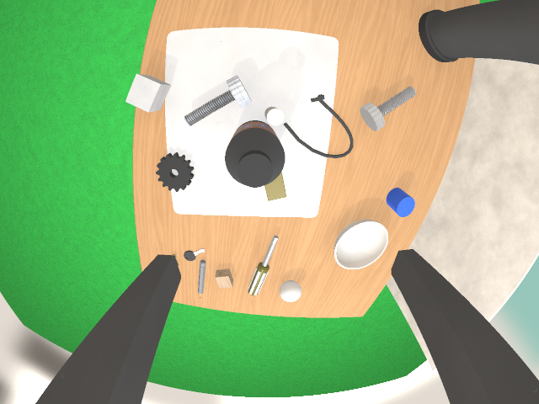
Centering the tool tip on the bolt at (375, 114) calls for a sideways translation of 13 cm right.
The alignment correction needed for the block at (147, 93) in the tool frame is 15 cm left and 8 cm up.
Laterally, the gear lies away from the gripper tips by 13 cm left.
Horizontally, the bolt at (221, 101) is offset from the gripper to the left.
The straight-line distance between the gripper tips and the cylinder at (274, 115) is 19 cm.
